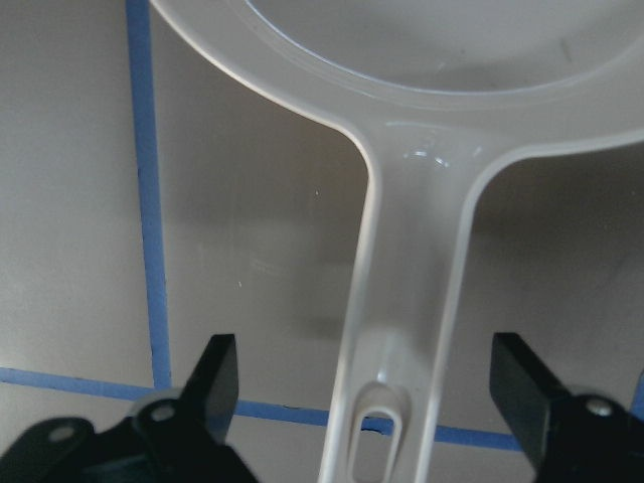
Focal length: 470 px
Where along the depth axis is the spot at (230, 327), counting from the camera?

23.1 centimeters

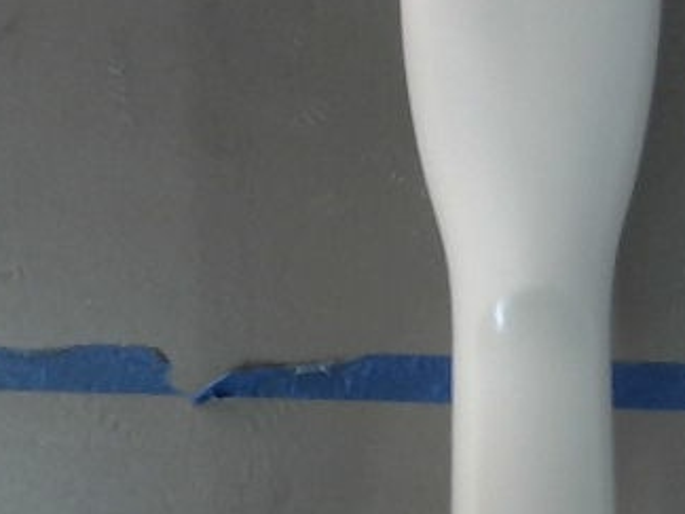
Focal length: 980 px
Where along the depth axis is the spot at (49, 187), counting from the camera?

20.2 centimeters

